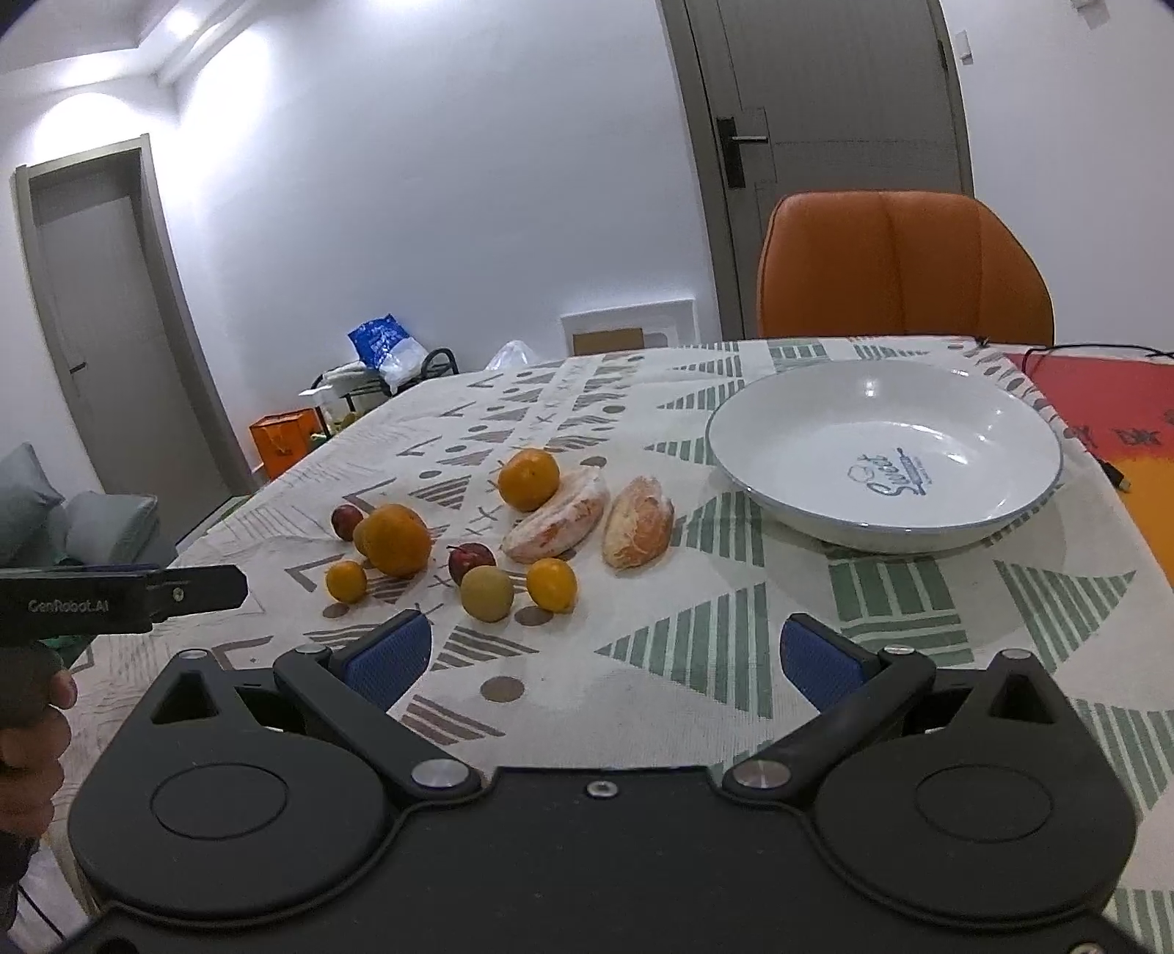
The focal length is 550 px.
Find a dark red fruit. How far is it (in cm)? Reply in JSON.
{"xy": [469, 559], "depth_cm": 27.7}
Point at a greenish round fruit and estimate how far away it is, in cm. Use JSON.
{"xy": [486, 591], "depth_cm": 24.9}
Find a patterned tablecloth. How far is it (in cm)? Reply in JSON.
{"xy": [661, 660], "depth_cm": 21.4}
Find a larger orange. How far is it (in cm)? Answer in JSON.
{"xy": [396, 540], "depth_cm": 29.2}
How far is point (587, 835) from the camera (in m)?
0.048
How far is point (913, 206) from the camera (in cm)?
66.8
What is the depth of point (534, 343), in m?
1.904
